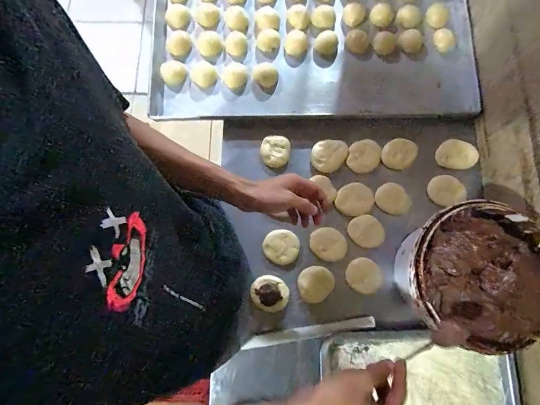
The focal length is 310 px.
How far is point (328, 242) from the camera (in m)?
0.61
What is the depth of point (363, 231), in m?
0.63
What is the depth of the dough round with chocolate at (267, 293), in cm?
59.4
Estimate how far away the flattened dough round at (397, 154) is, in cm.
66.5
